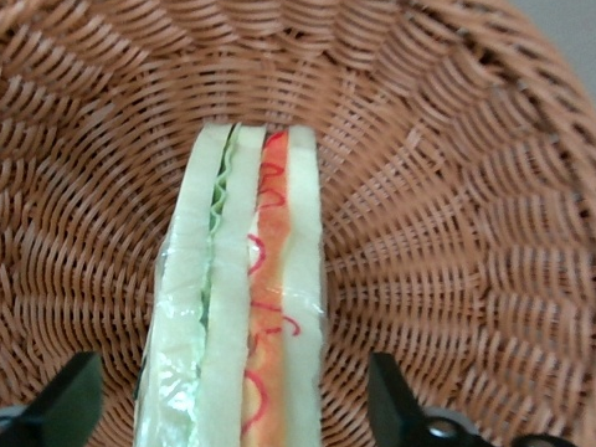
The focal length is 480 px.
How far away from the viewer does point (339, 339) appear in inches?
8.94

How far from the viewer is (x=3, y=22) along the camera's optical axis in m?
0.16

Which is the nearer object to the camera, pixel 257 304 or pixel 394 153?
pixel 257 304

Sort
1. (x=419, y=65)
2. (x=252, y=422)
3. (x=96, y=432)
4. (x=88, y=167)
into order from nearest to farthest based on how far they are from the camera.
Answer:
1. (x=252, y=422)
2. (x=419, y=65)
3. (x=88, y=167)
4. (x=96, y=432)

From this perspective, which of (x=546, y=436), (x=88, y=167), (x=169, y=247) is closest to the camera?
(x=546, y=436)

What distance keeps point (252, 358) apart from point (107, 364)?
123 millimetres

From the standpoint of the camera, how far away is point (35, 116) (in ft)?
0.64

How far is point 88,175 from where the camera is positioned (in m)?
0.21

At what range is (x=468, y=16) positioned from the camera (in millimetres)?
160

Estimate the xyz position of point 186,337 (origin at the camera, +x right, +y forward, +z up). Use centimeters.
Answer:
(-3.2, 13.6, -3.2)

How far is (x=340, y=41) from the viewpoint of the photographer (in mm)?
194

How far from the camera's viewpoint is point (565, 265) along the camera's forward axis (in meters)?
0.19

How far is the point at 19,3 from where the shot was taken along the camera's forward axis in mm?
155

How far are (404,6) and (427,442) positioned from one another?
0.14 meters

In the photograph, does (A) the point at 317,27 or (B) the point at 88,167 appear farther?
(B) the point at 88,167

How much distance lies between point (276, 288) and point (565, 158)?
11.4cm

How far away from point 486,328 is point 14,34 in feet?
0.75

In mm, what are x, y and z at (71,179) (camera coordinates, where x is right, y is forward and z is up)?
(-102, 212, 20)

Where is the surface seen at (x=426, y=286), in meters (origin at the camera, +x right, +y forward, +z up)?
(0.058, 0.223, -0.028)

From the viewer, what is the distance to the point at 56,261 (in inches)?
8.53

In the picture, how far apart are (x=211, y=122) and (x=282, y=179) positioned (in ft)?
0.17

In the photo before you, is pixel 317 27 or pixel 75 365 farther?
pixel 317 27
